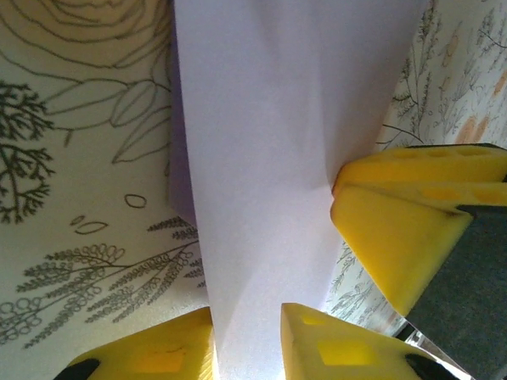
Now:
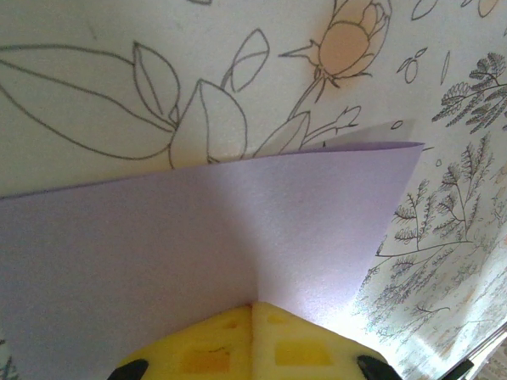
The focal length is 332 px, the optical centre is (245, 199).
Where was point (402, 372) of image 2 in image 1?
[364, 310]
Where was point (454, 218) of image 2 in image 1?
[409, 93]
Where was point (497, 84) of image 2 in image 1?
out of view
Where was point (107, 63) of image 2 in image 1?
out of view
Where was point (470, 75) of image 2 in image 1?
out of view
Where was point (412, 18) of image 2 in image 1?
out of view
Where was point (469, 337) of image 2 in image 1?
hidden
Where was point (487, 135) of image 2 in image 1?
out of view
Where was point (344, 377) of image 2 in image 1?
on the gripper
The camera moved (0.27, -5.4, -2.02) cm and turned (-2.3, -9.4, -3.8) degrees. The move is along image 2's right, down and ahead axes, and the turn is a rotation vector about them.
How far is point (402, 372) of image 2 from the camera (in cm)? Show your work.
Same point in image 1: (364, 310)
Lens distortion: small
Corrected for the turn = (364, 310) rotated by (2.3, 9.4, 3.8) degrees = (420, 313)
Parallax in y = 313 − 372 = -59 px
Pixels from centre = 313 − 199 = 114 px
Depth = (focal length × move down − pixels from centre × move ahead) ÷ parallax = (332 × (-5.4) − 114 × (-2.02)) ÷ (-59) = (-1792.8 − (-230.28)) ÷ (-59) = -1562.52 ÷ (-59) = 26.5 cm
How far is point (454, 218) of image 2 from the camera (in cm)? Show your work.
Same point in image 1: (409, 93)
Lens distortion: small
Corrected for the turn = (409, 93) rotated by (2.3, 9.4, 3.8) degrees = (495, 80)
Parallax in y = 80 − 218 = -138 px
Pixels from centre = 80 − 199 = -119 px
Depth = (focal length × move down − pixels from centre × move ahead) ÷ parallax = (332 × (-5.4) − (-119) × (-2.02)) ÷ (-138) = (-1792.8 − 240.38) ÷ (-138) = -2033.18 ÷ (-138) = 14.7 cm
